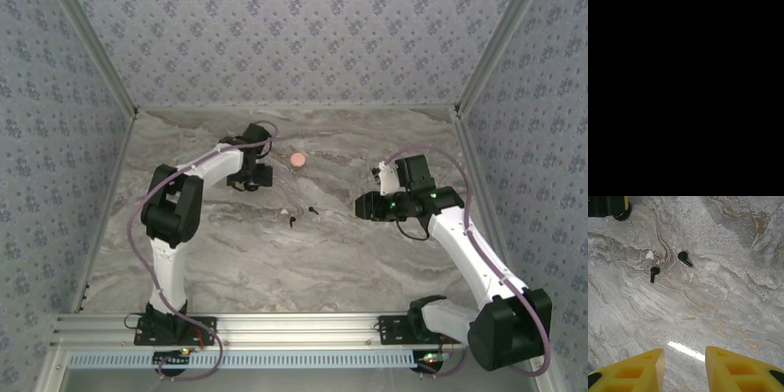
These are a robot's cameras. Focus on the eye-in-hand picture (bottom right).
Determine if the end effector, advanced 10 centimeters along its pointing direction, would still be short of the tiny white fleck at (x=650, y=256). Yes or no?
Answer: Yes
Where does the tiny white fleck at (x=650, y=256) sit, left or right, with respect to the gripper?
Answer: left
